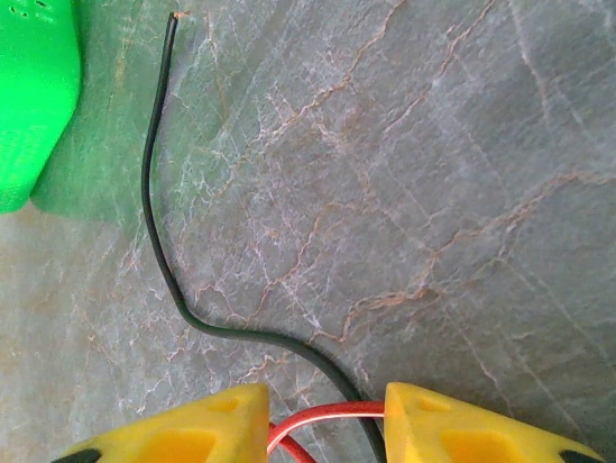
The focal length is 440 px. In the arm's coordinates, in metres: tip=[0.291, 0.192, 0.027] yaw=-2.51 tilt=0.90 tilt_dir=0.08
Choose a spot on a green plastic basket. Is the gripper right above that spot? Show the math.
Green plastic basket: at (23, 65)
Spot straight below the gripper: (372, 388)
Error right in the picture ≈ -0.195 m
Error up in the picture ≈ 0.118 m
Picture right, in the arm's axes = (cos(yaw), sin(yaw)) = (cos(-2.51), sin(-2.51)) = (-0.807, -0.590)
Picture up, in the arm's axes = (-sin(yaw), cos(yaw)) = (0.590, -0.807)
Move = error right * picture right + error up * picture up = -0.195 * (-0.807, -0.590) + 0.118 * (0.590, -0.807) = (0.227, 0.020) m
Target = tip + move = (0.291, 0.192) + (0.227, 0.020) = (0.518, 0.212) m
Distance to move = sqrt(0.227^2 + 0.020^2) = 0.228 m
Lined up (within 0.02 m)? 0.228 >= 0.02, so no
